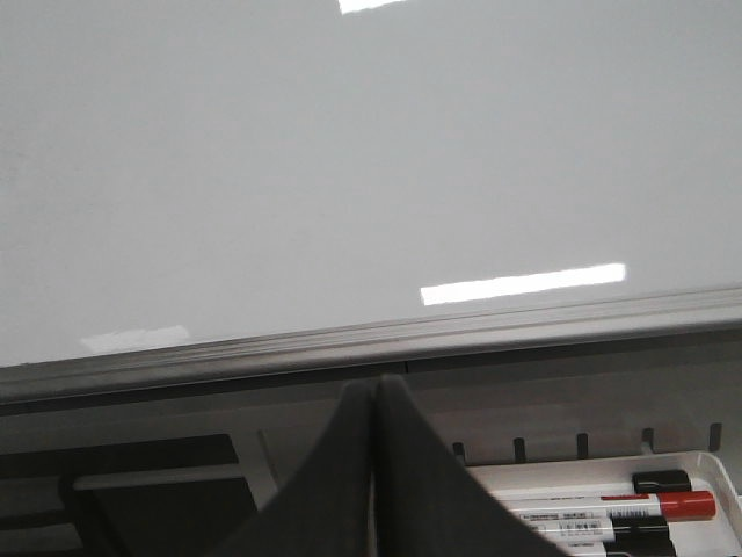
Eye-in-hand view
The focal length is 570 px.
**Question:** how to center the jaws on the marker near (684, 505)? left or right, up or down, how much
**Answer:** 18.7 cm right / 18.3 cm down.

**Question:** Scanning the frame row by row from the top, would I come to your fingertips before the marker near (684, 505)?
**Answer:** Yes.

